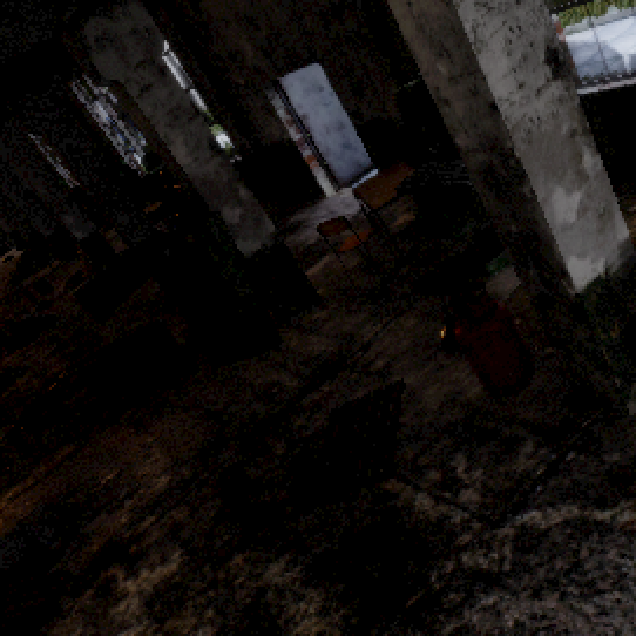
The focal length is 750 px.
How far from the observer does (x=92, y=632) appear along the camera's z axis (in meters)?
6.61

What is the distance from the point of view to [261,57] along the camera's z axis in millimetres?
14046

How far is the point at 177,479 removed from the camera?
328 inches

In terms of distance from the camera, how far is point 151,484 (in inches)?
338

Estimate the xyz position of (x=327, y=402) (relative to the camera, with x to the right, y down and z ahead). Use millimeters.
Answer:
(126, 923, 7867)

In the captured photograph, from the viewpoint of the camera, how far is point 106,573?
740 centimetres

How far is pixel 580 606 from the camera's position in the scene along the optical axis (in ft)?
12.5

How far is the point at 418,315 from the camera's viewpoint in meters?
8.42

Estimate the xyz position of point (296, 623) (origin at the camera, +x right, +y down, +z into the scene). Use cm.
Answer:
(-16, 217, 513)

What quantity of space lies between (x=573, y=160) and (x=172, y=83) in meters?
6.14

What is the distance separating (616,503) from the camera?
4.32 meters

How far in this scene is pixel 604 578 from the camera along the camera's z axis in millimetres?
3878

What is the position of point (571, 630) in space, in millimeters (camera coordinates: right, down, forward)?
(1374, 1707, 3711)
